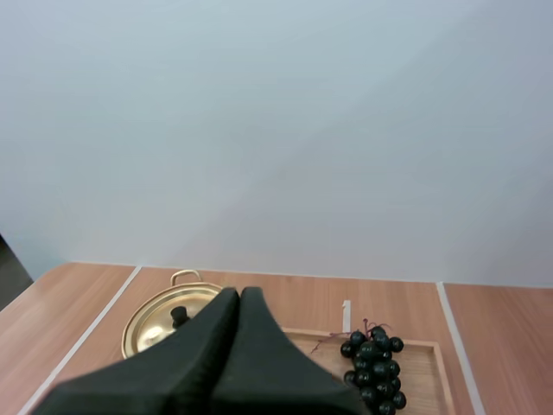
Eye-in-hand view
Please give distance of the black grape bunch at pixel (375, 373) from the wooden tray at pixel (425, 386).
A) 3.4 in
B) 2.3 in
A)
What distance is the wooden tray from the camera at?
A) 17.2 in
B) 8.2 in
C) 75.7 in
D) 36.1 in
A)
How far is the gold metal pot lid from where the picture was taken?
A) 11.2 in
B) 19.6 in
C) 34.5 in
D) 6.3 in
B)
